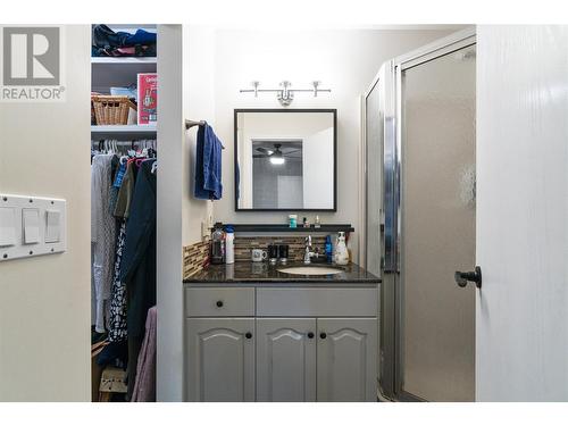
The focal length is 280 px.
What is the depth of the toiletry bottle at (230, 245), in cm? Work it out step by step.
Edges: (229, 226), (229, 264)
True size: about 24.1 cm
Size in the image = 264 - 226 = 38 px
Depth = focal length * true size / size in the image = 280 * 24.1 / 38 = 177.6 cm
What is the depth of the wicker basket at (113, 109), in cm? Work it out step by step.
Edges: (91, 109), (136, 109)
True size: about 24.7 cm
Size in the image = 136 - 91 = 45 px
Depth = focal length * true size / size in the image = 280 * 24.7 / 45 = 153.7 cm
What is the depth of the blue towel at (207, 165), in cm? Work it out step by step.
Edges: (207, 122), (205, 199)
True size: about 40.4 cm
Size in the image = sqrt((207 - 205)^2 + (199 - 122)^2) = 77 px
Depth = focal length * true size / size in the image = 280 * 40.4 / 77 = 146.9 cm
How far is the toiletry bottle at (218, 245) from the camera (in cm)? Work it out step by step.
Edges: (218, 222), (217, 264)
True size: about 26.8 cm
Size in the image = sqrt((218 - 217)^2 + (264 - 222)^2) = 42 px
Depth = focal length * true size / size in the image = 280 * 26.8 / 42 = 178.7 cm
